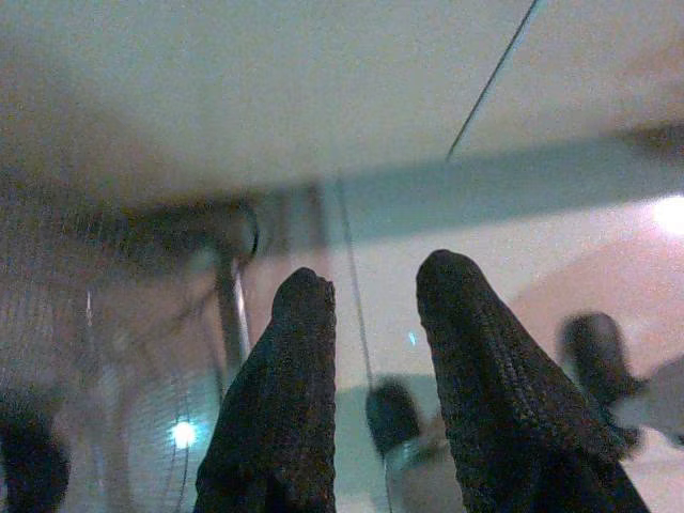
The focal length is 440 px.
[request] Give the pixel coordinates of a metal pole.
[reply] (230, 311)
